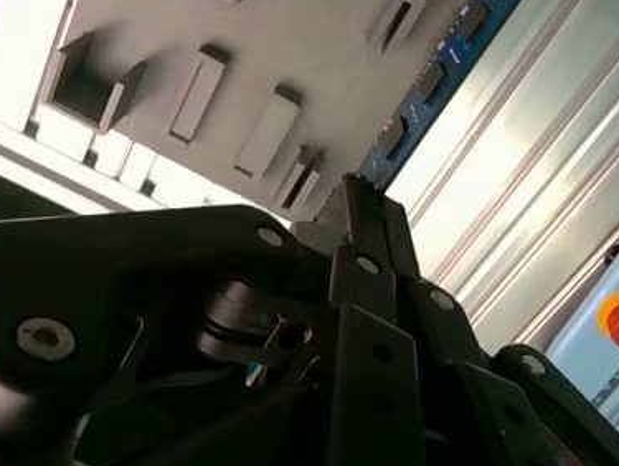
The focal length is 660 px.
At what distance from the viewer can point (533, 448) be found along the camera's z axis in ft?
0.28

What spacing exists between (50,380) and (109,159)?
1.214 ft

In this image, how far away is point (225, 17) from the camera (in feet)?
1.20

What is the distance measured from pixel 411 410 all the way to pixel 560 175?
0.35 meters

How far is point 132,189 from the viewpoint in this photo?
430 millimetres

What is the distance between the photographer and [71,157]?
0.42 metres

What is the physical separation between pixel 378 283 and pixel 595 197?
335 millimetres

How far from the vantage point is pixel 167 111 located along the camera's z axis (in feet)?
1.29

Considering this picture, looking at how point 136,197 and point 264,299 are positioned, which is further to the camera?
point 136,197

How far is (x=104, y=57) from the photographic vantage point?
1.251ft

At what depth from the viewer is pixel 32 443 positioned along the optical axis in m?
0.07

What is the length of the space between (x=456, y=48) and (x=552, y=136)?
0.25m

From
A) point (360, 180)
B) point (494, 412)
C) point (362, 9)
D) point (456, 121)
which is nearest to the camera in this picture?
point (494, 412)

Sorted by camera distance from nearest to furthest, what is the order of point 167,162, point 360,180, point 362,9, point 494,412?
1. point 494,412
2. point 360,180
3. point 362,9
4. point 167,162

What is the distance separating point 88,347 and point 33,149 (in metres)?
0.38

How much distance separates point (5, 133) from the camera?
416 mm

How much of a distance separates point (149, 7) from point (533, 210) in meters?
0.26

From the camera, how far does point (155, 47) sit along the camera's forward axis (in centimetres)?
37.5

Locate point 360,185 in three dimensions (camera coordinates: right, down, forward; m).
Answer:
(0.013, -0.011, 0.161)

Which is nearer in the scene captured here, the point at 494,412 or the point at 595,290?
the point at 494,412

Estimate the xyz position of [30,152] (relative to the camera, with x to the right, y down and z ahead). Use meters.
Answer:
(-0.178, -0.051, 0.421)

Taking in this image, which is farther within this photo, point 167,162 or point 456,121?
point 167,162

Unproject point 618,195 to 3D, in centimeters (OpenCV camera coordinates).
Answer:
(19.3, -2.3, 40.5)
